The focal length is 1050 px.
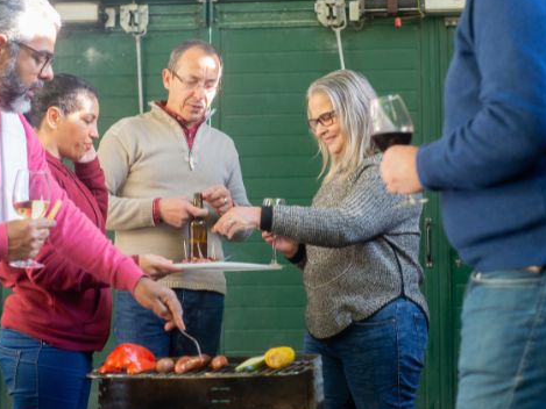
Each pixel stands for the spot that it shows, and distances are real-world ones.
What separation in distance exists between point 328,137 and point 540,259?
165 cm

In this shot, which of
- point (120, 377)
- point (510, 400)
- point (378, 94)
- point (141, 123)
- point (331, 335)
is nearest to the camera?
point (510, 400)

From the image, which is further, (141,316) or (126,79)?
(126,79)

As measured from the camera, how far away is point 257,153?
5.31 metres

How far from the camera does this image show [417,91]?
17.3ft

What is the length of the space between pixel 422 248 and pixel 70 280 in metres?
2.66

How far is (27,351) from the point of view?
2871 millimetres

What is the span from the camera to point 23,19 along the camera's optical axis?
2.53 meters

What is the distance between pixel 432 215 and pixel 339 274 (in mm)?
2069

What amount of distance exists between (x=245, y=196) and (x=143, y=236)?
507 mm

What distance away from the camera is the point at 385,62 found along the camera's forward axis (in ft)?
17.4

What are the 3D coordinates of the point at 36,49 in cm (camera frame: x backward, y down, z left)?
(-256, -38, 58)

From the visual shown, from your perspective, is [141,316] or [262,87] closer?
[141,316]

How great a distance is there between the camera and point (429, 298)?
5214 mm

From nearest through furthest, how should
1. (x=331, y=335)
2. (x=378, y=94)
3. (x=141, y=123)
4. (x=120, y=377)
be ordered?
(x=120, y=377), (x=331, y=335), (x=141, y=123), (x=378, y=94)

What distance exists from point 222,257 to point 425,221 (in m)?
1.80

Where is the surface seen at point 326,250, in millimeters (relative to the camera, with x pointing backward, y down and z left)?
(-3248, 143, -166)

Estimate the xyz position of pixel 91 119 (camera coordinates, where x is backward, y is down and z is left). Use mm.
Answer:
(-3341, -274, 581)

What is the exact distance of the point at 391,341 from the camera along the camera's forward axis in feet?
10.1

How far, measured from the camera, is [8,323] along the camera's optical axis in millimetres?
2938

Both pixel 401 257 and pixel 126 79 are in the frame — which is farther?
pixel 126 79

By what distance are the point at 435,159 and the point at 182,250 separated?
1924 millimetres

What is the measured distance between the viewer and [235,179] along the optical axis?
3893mm
